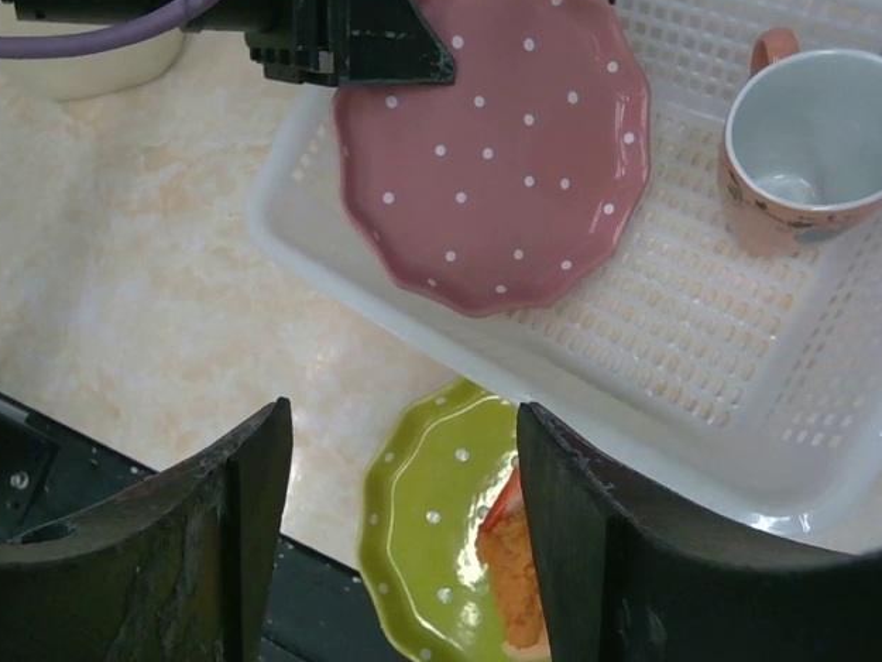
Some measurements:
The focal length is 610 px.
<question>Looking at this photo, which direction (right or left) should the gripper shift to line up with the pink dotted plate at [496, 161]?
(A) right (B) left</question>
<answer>A</answer>
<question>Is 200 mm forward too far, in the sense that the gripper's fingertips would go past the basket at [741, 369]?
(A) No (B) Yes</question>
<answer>B</answer>
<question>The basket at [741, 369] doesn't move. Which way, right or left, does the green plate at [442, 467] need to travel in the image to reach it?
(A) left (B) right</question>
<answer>B</answer>
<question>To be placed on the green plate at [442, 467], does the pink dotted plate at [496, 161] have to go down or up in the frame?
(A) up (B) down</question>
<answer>B</answer>
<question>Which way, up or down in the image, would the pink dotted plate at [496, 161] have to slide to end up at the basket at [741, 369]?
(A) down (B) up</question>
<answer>A</answer>
